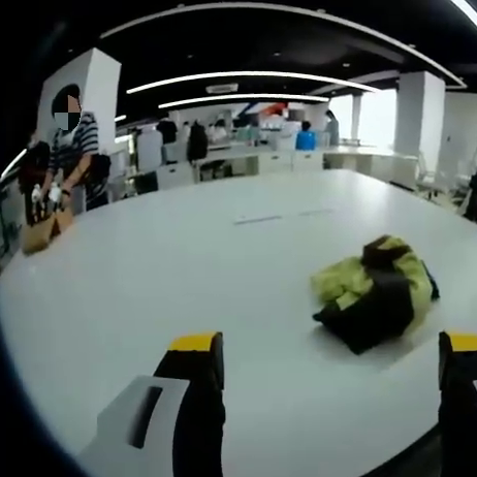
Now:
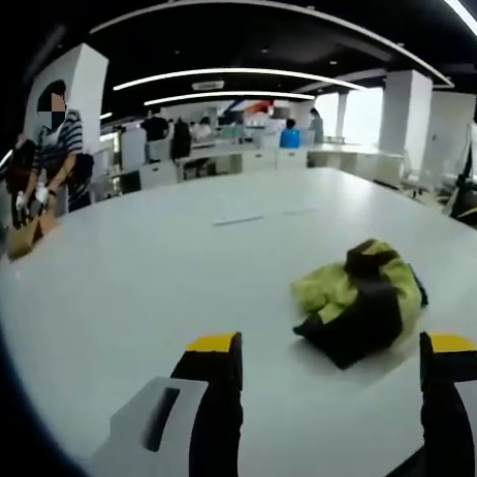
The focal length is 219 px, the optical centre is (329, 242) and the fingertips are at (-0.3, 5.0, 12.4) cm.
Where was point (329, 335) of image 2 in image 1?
[346, 321]
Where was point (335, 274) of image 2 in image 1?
[352, 267]
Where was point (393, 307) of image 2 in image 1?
[406, 297]
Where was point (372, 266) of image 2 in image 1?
[386, 260]
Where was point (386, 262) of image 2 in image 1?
[400, 256]
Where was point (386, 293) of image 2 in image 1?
[399, 284]
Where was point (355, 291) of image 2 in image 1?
[371, 281]
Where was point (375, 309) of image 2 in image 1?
[389, 298]
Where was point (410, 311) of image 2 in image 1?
[421, 301]
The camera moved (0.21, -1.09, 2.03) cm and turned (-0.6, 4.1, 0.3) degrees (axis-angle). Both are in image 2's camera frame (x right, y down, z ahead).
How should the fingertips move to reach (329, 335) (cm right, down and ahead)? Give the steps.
Same point in image 1: (346, 321)
Lens distortion: too large to triangulate
Depth ≈ 22.8 cm
Right of the camera ≈ 0.0 cm
Down from the camera ≈ 10.2 cm
Offset = (right, down, depth) - fingertips = (0.0, 10.2, 22.8) - (-0.3, 5.0, 12.4) = (0.3, 5.2, 10.4) cm
Between the fingers? no
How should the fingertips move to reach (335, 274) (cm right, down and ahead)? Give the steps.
Same point in image 1: (352, 267)
Lens distortion: too large to triangulate
Depth ≈ 32.4 cm
Right of the camera = (x - centre x) * depth / focal length = (335 - 329) * 32.4 / 219 = 0.9 cm
Down from the camera = (y - centre y) * depth / focal length = (274 - 242) * 32.4 / 219 = 4.7 cm
Offset = (right, down, depth) - fingertips = (0.9, 4.7, 32.4) - (-0.3, 5.0, 12.4) = (1.2, -0.3, 20.0) cm
Between the fingers? no
